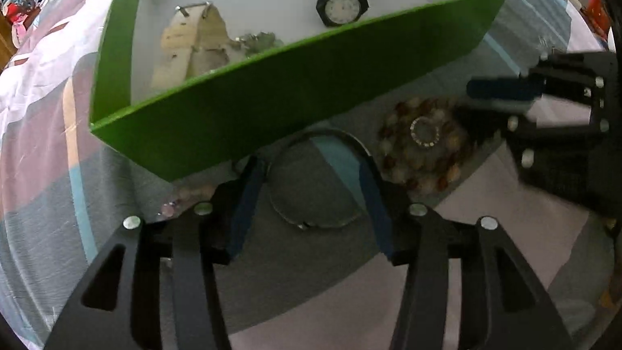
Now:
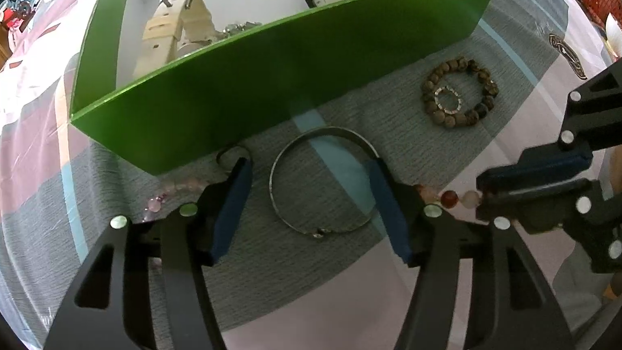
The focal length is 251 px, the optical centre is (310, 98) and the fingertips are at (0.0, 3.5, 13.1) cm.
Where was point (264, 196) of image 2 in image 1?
[277, 201]
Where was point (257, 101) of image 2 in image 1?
[275, 112]
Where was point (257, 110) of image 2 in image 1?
[274, 121]
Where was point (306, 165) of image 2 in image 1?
[316, 171]
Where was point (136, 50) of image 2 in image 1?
[153, 57]
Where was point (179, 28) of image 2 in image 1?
[197, 39]
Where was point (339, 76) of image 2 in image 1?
[352, 90]
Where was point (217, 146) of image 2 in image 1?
[232, 154]
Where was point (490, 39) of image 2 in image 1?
[494, 52]
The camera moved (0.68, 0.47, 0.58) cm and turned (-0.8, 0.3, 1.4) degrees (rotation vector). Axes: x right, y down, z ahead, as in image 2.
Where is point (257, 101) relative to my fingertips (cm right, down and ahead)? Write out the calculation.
In image 1: (275, 112)
Lens distortion: small
Without the rotation = (275, 112) rotated by (0.8, -0.3, -1.4) degrees = (274, 109)
Disparity in x = 274 - 257 = 17 px
Pixels from centre = 274 - 310 = -36 px
Depth = (focal length · move right - pixels from centre · move ahead) / disparity = (251 · 0.68 - (-36) · 0.58) / 17 = (170.68 - (-20.88)) / 17 = 191.56 / 17 = 11.3 cm
Right of the camera = (x - centre x) · depth / focal length = (257 - 310) · 11.3 / 251 = -2.4 cm
Down from the camera = (y - centre y) · depth / focal length = (101 - 98) · 11.3 / 251 = 0.1 cm
Offset = (right, down, depth) - fingertips = (-2.4, 0.1, 11.3) - (0.0, 3.5, 13.1) = (-2.4, -3.4, -1.8) cm
Between the fingers? no
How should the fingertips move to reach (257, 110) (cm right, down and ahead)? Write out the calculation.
In image 1: (274, 121)
Lens distortion: small
Without the rotation = (274, 121) rotated by (0.8, -0.3, -1.4) degrees = (273, 118)
Disparity in x = 273 - 257 = 16 px
Pixels from centre = 273 - 310 = -37 px
Depth = (focal length · move right - pixels from centre · move ahead) / disparity = (251 · 0.68 - (-37) · 0.58) / 16 = (170.68 - (-21.46)) / 16 = 192.14 / 16 = 12.0 cm
Right of the camera = (x - centre x) · depth / focal length = (257 - 310) · 12.0 / 251 = -2.5 cm
Down from the camera = (y - centre y) · depth / focal length = (110 - 98) · 12.0 / 251 = 0.6 cm
Offset = (right, down, depth) - fingertips = (-2.5, 0.6, 12.0) - (0.0, 3.5, 13.1) = (-2.5, -2.9, -1.1) cm
Between the fingers? no
